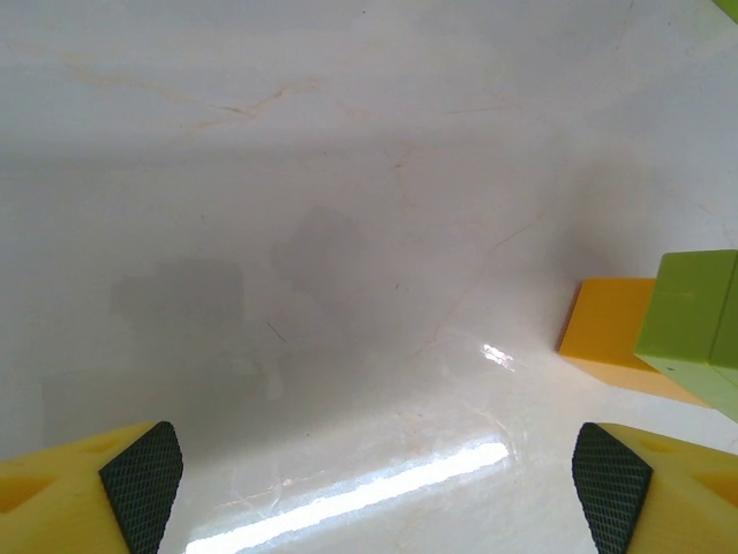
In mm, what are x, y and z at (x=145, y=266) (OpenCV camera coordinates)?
(-58, -3, 118)

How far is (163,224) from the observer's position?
11.9cm

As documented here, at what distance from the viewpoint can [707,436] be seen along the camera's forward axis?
198 mm

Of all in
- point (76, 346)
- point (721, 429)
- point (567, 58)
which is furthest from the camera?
point (721, 429)

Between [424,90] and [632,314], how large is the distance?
0.10m

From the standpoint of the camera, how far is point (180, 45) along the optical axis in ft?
0.40

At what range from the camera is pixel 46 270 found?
109 mm

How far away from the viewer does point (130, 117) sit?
4.61 inches

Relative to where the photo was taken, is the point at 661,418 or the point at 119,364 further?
the point at 661,418

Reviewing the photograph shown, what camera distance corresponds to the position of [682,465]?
2.75 inches

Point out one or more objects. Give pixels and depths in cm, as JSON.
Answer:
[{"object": "orange brick", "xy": [608, 332], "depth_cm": 14.9}, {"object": "lime-green brick", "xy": [693, 306], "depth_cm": 11.2}]

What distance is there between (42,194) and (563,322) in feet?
0.55

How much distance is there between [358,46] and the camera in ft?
0.47

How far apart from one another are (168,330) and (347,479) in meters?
0.07

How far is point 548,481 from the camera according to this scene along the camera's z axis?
164mm

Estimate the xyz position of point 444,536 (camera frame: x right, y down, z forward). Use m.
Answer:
(0.025, 0.085, 0.147)

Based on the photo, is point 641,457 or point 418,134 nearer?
point 641,457
